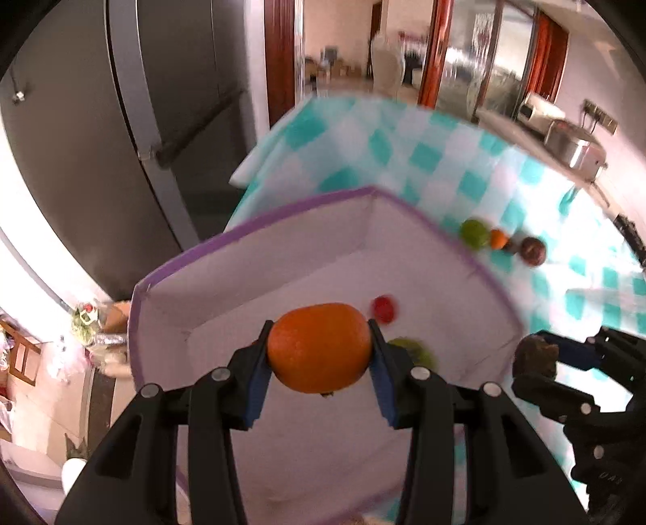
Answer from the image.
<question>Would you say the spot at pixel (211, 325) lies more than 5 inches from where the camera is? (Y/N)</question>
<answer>Y</answer>
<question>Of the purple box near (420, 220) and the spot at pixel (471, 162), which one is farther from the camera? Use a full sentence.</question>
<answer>Of the spot at pixel (471, 162) and the purple box near (420, 220), the one with the larger depth is the spot at pixel (471, 162).</answer>
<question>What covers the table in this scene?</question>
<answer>The table is covered with a teal-and-white checkered tablecloth.</answer>
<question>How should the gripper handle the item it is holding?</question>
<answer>It should hold the round fruit gently but securely, so that it doesn't get bruised or slip out.</answer>
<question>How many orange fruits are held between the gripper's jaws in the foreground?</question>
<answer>There is one orange fruit between the jaws.</answer>
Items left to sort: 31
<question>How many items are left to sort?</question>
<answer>There are 31 items left to sort.</answer>
